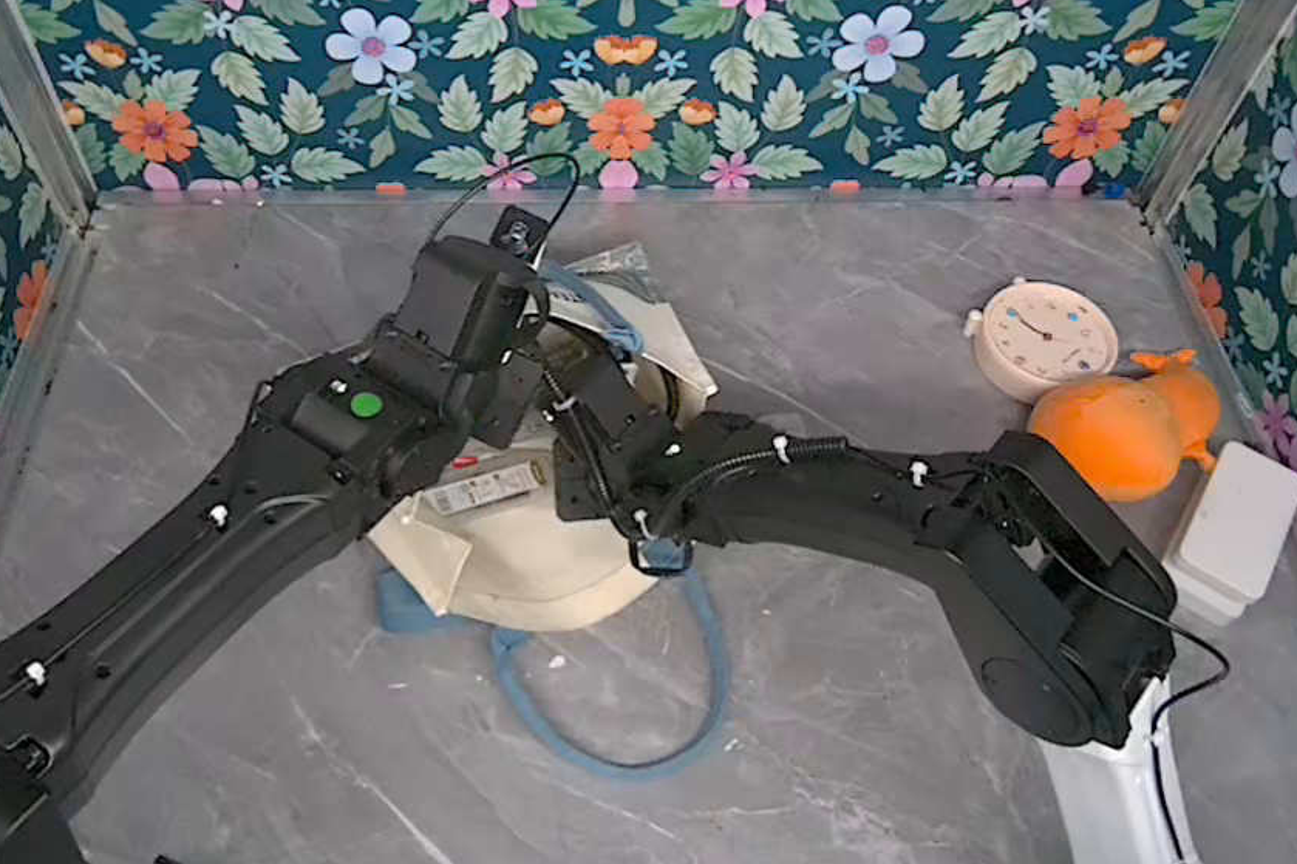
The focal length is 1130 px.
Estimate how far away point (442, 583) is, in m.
0.835
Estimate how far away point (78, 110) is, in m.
1.188
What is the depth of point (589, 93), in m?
1.171
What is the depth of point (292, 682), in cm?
91.0
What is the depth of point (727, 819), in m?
0.838
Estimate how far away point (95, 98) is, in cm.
116.8
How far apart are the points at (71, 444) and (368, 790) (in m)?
0.436
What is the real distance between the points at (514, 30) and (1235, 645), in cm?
82.8
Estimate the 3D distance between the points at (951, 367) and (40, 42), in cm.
94.8
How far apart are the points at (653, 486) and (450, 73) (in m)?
0.578
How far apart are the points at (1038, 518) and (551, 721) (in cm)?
43.2
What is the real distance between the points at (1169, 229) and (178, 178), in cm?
110.4
